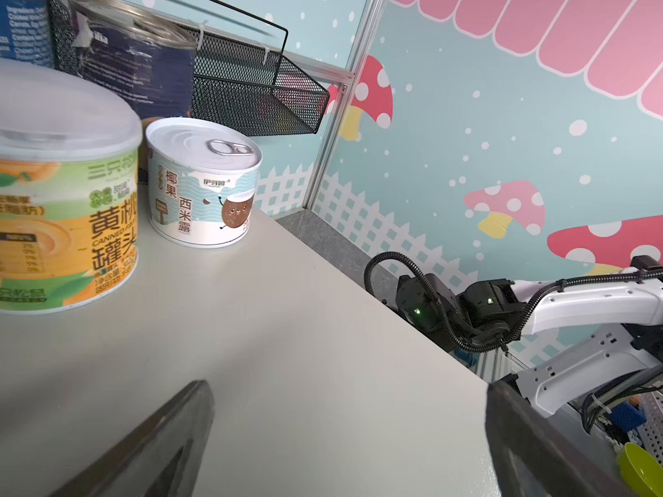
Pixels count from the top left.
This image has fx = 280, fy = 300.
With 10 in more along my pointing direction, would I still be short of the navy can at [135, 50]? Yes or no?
no
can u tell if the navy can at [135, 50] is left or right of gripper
The answer is left.
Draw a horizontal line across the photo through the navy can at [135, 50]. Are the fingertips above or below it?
The fingertips appear below the navy can at [135, 50] in the photo.
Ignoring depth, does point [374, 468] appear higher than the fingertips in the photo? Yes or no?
No.
